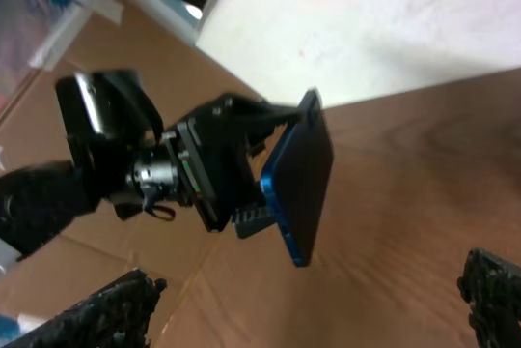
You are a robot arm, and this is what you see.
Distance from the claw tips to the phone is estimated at 12.4cm.
